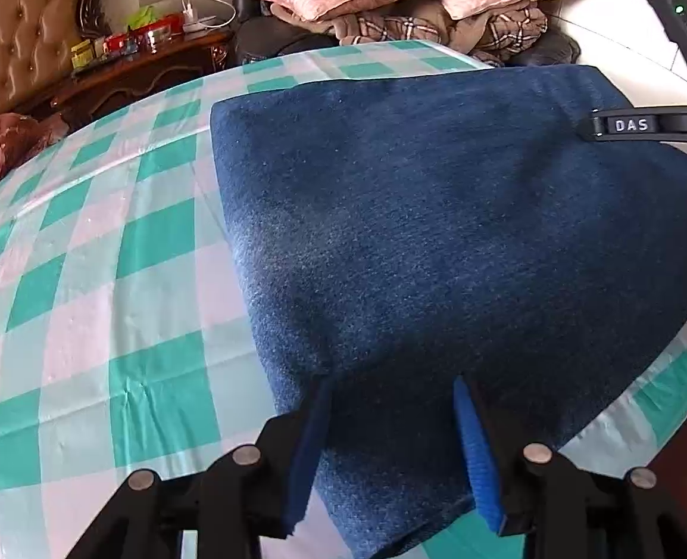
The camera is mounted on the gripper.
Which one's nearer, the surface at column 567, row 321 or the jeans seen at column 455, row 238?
Closer: the surface at column 567, row 321

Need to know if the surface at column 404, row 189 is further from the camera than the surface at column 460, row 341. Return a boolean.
true

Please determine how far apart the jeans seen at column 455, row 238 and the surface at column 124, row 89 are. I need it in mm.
Roughly 1079 millimeters in a straight line.

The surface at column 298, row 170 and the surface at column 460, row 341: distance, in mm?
It comes to 127 millimeters.

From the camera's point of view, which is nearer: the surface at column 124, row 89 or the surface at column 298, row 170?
That would be the surface at column 298, row 170.

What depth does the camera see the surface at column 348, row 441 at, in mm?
The depth is 112 millimeters.

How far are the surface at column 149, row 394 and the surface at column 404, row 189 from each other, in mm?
Looks like 158 millimeters.

